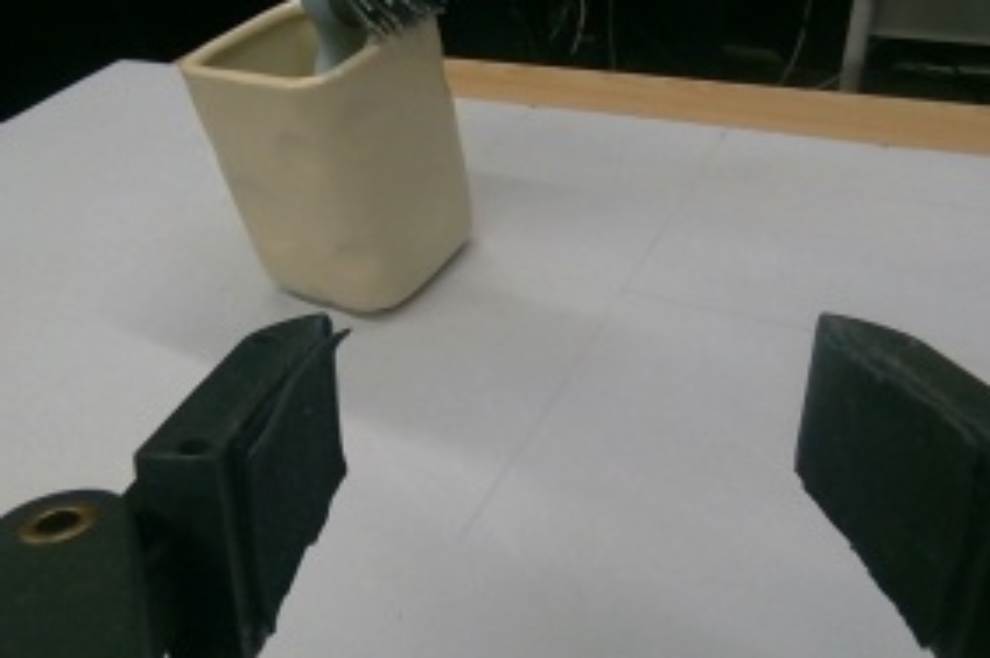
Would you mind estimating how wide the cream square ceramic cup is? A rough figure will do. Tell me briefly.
About 10 cm across.
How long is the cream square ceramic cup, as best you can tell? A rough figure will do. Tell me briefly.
Probably 14 cm.
